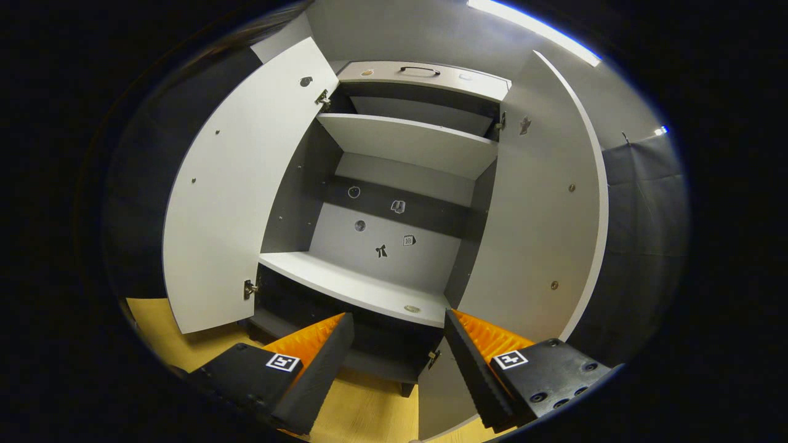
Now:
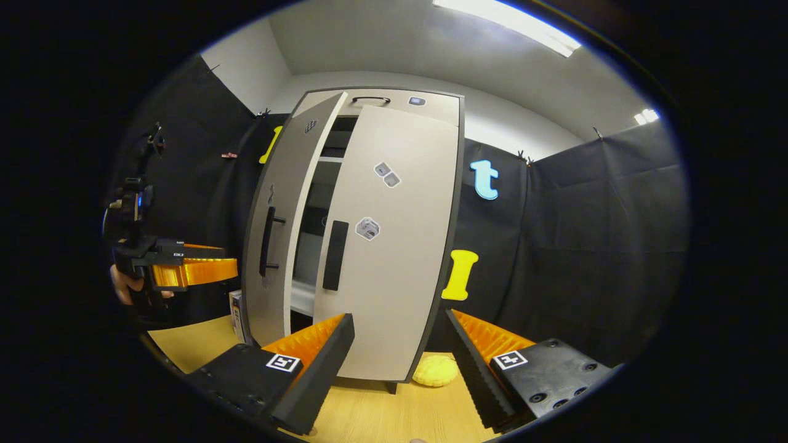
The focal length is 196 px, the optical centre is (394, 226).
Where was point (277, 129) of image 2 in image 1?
hidden
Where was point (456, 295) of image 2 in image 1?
hidden
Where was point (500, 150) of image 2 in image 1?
hidden
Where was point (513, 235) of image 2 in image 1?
hidden
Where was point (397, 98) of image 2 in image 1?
[446, 72]
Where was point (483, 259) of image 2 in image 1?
hidden
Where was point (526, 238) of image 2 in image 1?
hidden
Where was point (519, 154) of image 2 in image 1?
hidden
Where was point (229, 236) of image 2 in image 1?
hidden
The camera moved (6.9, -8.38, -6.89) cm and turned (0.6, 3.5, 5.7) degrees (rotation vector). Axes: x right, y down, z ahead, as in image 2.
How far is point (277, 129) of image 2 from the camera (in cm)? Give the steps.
In image 1: hidden, so can't triangulate
Estimated depth ≈ 105.1 cm
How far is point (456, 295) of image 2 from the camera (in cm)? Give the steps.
In image 1: hidden, so can't triangulate
Estimated depth ≈ 98.6 cm
